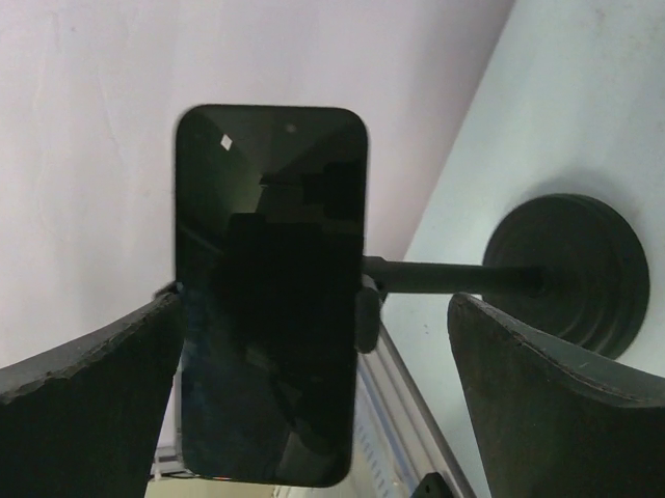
Q: Which of the spot at <88, 399> or the spot at <143, 167> is the shorter distance from the camera?
A: Checking the spot at <88, 399> against the spot at <143, 167>, the one with less depth is the spot at <88, 399>.
Q: Could you estimate how far the spot at <301, 178> is from the camera?
A: In camera coordinates, the spot at <301, 178> has a depth of 16.0 cm.
Q: between the spot at <125, 105> and the spot at <43, 435> which is further from camera
A: Of the pair the spot at <125, 105> and the spot at <43, 435>, the one farther out is the spot at <125, 105>.
Q: how far away is the spot at <522, 149> from the camera in this shot
A: The depth of the spot at <522, 149> is 32.2 cm.
Q: In three-dimensional space, how far apart are the spot at <88, 399> and the spot at <143, 167>?
A: Straight-line distance, the spot at <88, 399> to the spot at <143, 167>: 32.7 cm.
Q: camera to the spot at <17, 184> distance pls
A: Looking through the camera, the spot at <17, 184> is about 35.4 cm away.
